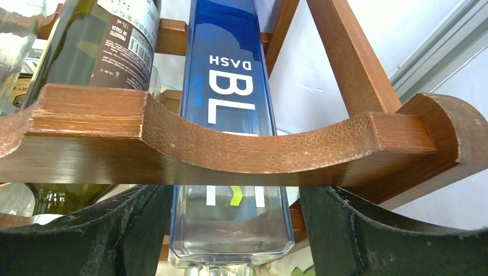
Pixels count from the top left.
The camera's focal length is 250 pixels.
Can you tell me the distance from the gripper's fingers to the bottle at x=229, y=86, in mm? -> 62
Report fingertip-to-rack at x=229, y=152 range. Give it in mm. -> 62
